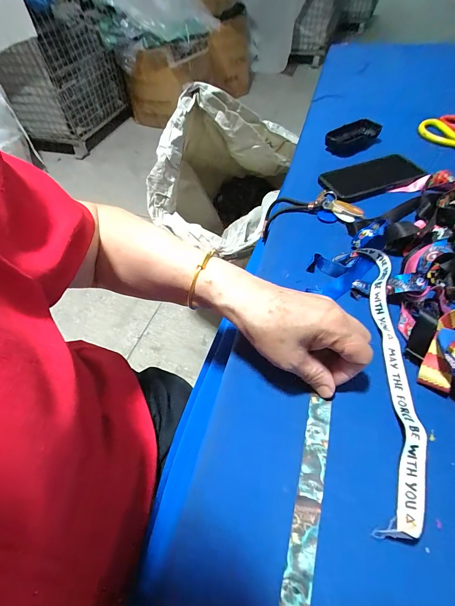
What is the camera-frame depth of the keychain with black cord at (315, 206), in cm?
46.3
